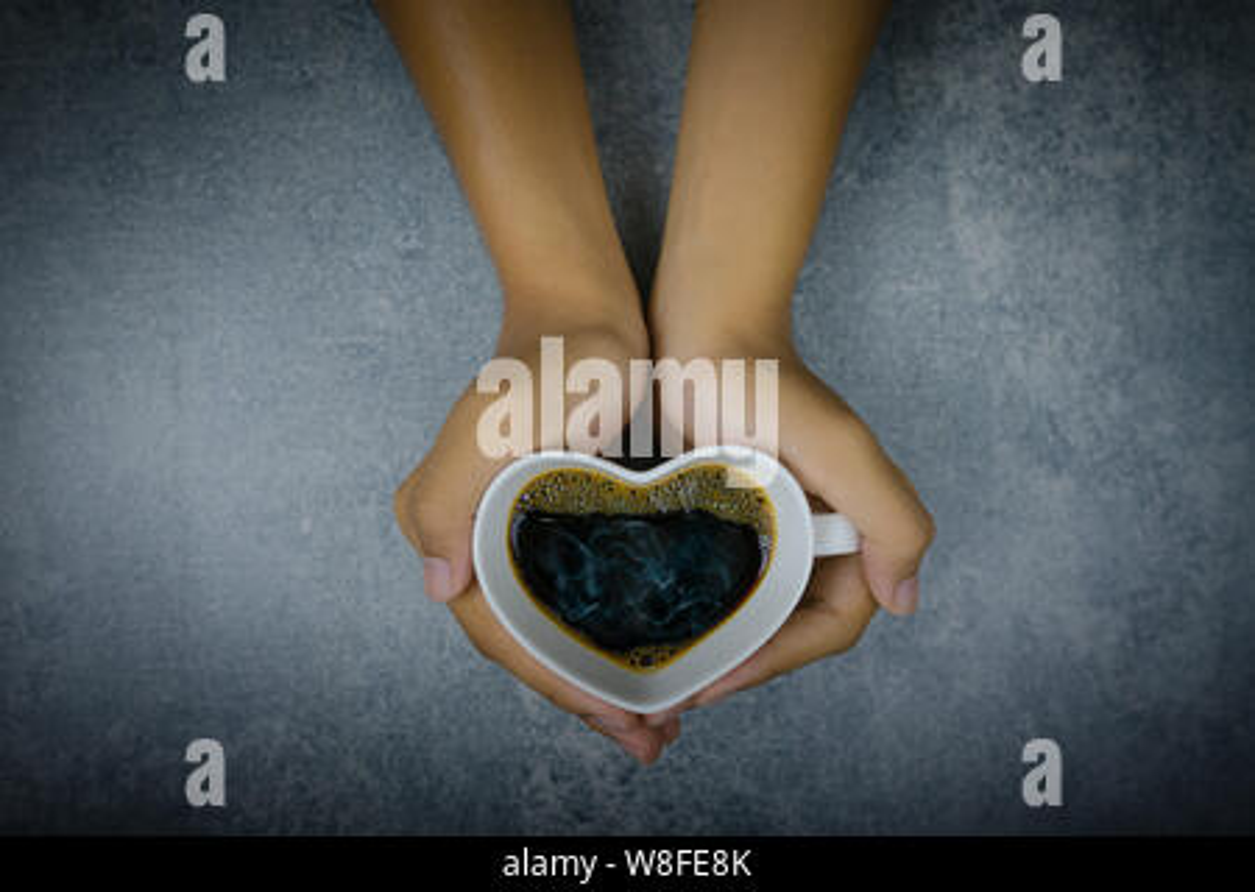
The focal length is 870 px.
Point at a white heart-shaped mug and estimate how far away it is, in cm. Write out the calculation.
Location: (712, 645)
Edge pixels: (483, 595), (857, 550)
Size in pixels = sqrt((857 - 483)^2 + (595 - 550)^2) = 377 px
Physical size ≈ 13.0 cm
Depth = focal length * physical size / size in pixels = 870 * 13.0 / 377 = 30.0 cm
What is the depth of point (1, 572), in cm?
41.1
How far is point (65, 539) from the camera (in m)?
0.411
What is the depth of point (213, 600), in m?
0.413
